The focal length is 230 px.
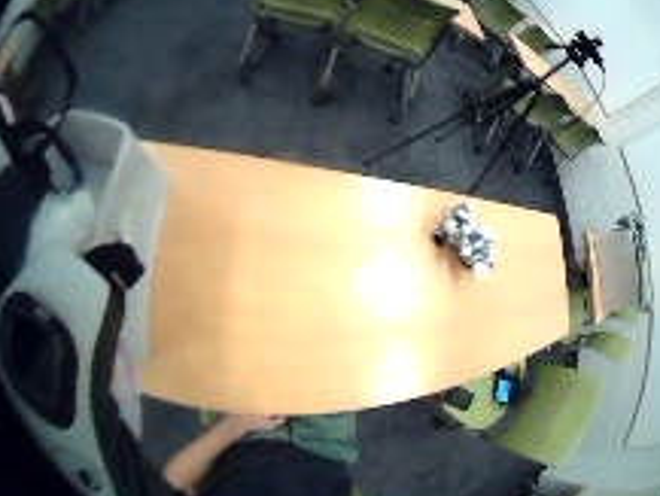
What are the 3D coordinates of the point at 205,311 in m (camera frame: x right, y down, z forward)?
(-0.207, 0.106, 0.354)

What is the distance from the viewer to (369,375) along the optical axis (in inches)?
15.35

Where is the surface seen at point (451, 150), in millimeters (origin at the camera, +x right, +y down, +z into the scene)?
(899, -734, 1472)

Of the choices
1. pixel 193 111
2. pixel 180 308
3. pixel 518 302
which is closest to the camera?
pixel 180 308

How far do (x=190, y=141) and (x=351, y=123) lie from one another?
944 mm

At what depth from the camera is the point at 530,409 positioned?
672 mm

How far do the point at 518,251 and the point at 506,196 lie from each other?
1.453 m

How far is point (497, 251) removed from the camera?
50.9cm

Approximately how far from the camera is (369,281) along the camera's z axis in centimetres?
42.5

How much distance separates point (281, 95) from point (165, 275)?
4.309ft

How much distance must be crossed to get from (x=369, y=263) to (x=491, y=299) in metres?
0.341

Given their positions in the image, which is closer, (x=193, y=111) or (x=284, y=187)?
(x=284, y=187)

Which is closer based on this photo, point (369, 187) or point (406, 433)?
point (369, 187)

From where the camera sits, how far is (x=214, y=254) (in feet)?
1.226

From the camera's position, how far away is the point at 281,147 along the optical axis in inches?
46.45

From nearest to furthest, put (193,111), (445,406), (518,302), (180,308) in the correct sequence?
(180,308)
(518,302)
(445,406)
(193,111)

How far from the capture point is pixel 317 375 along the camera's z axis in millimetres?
373

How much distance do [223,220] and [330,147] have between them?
1025 millimetres

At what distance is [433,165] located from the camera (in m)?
1.404

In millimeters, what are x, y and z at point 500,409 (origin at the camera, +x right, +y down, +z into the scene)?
(751, 790, 751)

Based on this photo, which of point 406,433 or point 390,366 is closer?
point 390,366

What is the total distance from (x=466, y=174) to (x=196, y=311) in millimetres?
1783

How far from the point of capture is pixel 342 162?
125.0 centimetres
